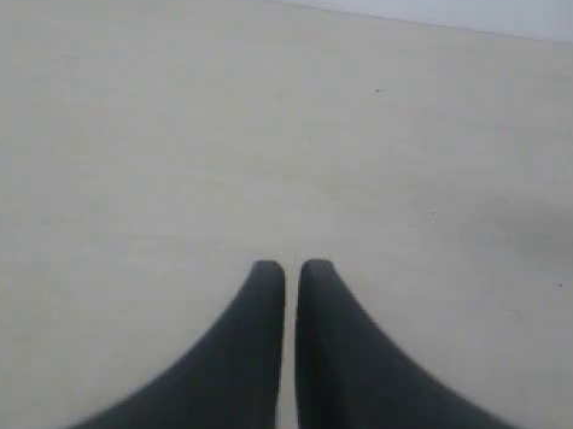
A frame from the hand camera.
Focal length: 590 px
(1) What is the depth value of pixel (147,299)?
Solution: 33.0 centimetres.
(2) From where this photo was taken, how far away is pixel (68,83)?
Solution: 49.3 centimetres.
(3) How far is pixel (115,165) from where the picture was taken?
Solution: 41.6 centimetres.
